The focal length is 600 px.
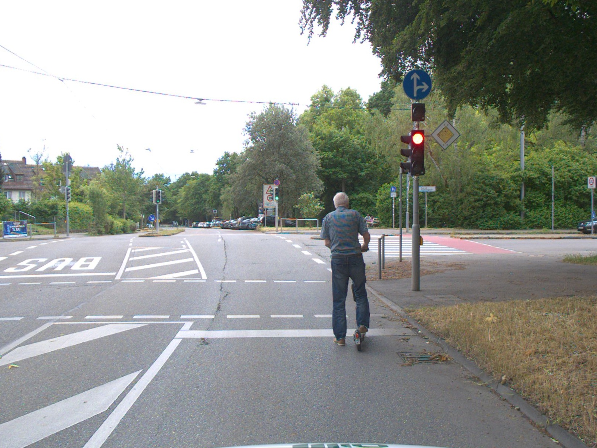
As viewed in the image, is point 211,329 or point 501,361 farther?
point 211,329

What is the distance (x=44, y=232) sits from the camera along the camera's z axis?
4356 centimetres

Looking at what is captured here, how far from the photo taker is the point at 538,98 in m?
15.9

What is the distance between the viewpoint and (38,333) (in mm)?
7928

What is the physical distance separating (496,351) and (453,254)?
17.1m

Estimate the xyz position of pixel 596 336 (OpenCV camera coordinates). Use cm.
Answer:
(306, 110, 615)

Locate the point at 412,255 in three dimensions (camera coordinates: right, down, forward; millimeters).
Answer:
(4229, 1132, 22306)

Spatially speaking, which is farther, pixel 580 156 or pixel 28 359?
pixel 580 156

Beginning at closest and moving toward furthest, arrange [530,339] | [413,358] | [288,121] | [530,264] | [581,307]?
[530,339] < [413,358] < [581,307] < [530,264] < [288,121]

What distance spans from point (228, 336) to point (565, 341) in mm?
4080

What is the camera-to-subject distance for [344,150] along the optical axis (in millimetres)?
60116

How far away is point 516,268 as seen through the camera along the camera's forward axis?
16.0m

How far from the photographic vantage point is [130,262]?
1879cm

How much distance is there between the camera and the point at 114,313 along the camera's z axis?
31.2ft

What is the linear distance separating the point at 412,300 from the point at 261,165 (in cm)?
4663

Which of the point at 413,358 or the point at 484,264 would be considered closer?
the point at 413,358

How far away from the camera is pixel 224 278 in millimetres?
14685

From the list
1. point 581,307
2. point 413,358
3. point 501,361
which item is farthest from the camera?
point 581,307

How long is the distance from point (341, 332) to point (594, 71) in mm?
9785

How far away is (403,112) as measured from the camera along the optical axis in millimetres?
43736

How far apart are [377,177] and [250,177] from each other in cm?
1718

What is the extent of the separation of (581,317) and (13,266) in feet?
53.0

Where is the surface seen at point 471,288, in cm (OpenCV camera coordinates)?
(351, 125, 1218)
